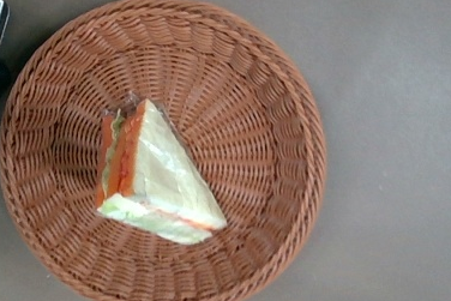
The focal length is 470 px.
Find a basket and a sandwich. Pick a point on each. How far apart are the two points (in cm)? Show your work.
Basket: pixel (239, 103), depth ≈ 42.8 cm
Sandwich: pixel (151, 187), depth ≈ 35.0 cm
Difference across the image ≈ 10.7 cm
Depth difference = 42.8 − 35.0 = 7.8 cm
Straight-line distance = √(difference across the image² + depth difference²) = √(10.7² + 7.8²) = 13.2 cm
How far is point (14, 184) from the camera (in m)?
0.427
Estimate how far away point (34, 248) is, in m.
0.441
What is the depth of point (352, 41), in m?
0.421
